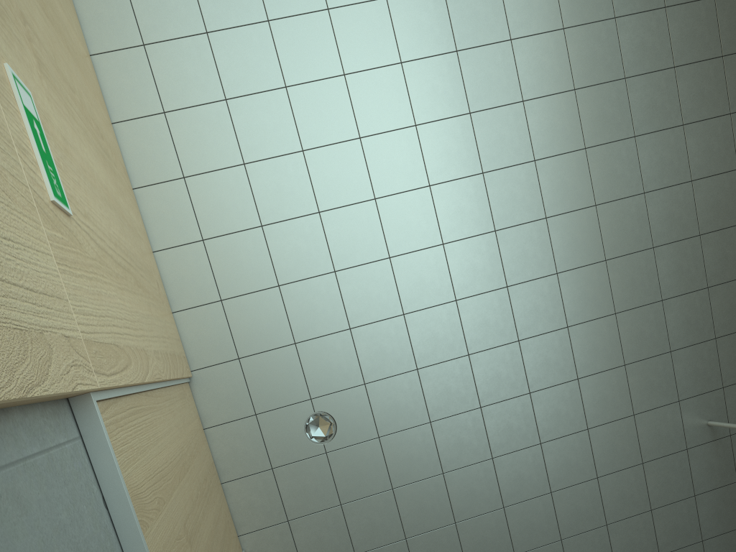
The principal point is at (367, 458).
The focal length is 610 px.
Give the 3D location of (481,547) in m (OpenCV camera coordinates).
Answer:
(0.71, 0.55, 3.81)

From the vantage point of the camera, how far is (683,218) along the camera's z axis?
373cm

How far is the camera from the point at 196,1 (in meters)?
3.09

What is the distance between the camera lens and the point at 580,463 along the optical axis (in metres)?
3.84

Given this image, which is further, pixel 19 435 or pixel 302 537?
pixel 302 537

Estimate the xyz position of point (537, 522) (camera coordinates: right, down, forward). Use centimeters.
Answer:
(107, 40, 385)

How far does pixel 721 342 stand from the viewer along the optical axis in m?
3.89

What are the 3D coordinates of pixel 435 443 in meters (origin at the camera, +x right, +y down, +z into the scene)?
(0.40, -0.09, 3.65)

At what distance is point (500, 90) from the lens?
11.2 ft

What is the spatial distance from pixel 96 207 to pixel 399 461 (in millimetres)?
2131

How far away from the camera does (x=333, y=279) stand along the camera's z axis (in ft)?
11.2

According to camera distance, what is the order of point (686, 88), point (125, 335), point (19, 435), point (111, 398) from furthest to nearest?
point (686, 88)
point (125, 335)
point (111, 398)
point (19, 435)

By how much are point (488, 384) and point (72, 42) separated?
260 centimetres

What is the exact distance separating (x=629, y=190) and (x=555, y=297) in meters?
0.77

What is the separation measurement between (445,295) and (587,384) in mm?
1052

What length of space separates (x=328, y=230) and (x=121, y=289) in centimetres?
165

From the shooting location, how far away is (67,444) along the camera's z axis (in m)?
1.27

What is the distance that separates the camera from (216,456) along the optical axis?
3.44 m

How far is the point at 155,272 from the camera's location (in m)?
3.07

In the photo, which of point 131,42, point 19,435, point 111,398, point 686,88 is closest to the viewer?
point 19,435

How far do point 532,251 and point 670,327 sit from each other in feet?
3.39

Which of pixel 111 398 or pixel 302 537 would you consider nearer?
pixel 111 398

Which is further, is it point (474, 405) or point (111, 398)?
point (474, 405)
